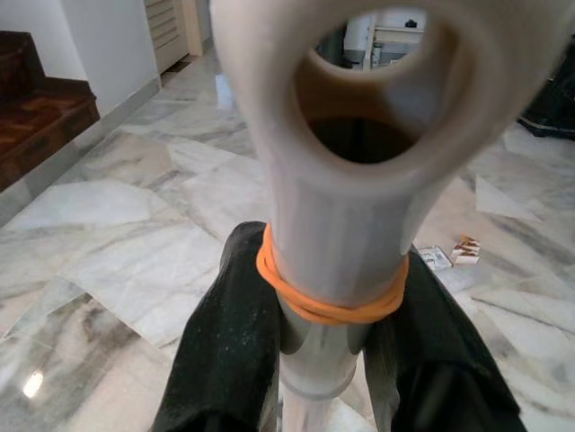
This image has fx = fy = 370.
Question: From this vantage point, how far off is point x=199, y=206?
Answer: Approximately 130.1cm

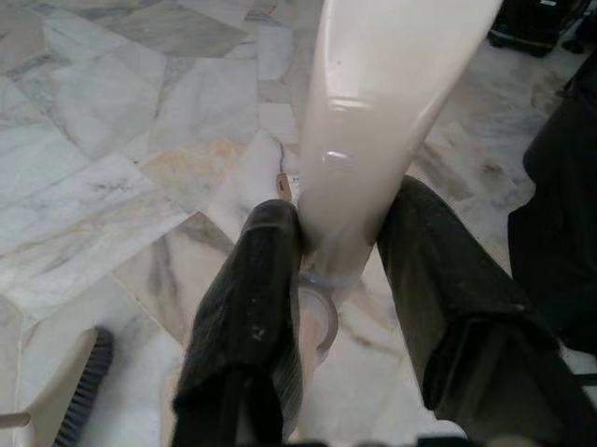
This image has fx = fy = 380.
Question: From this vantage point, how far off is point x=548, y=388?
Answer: Approximately 7.7cm

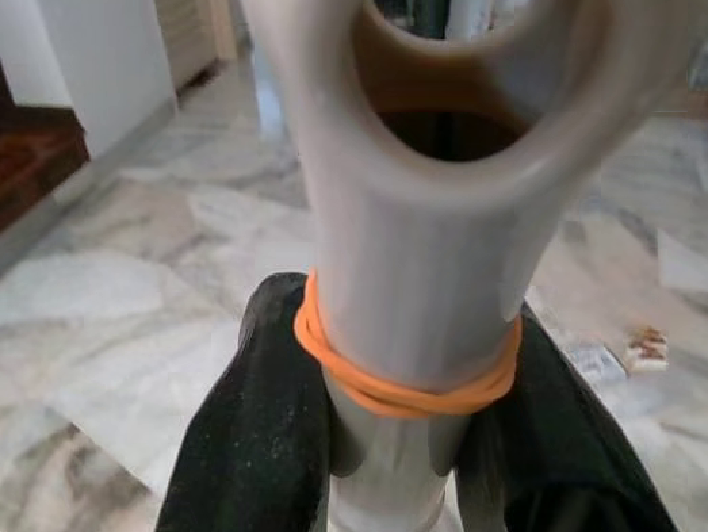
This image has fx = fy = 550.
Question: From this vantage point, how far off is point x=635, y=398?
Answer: Approximately 101.6cm

